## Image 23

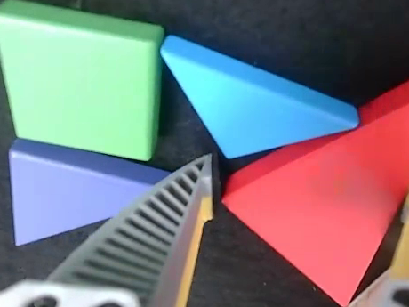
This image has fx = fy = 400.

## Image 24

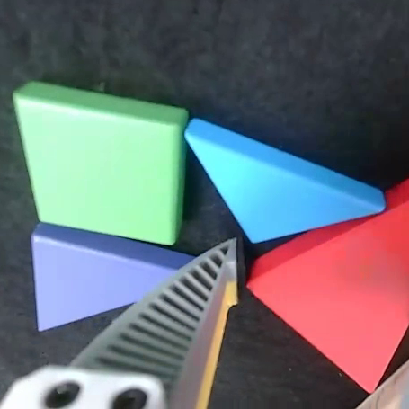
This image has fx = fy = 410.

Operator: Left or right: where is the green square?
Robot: Left.
